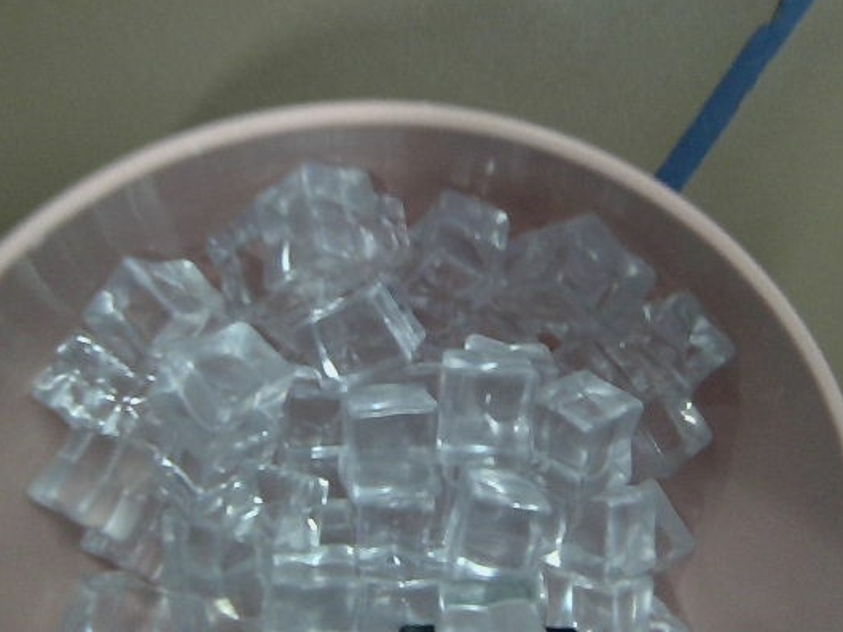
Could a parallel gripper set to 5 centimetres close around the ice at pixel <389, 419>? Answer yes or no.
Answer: Yes.
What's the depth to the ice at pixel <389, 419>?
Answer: 17.4 centimetres.
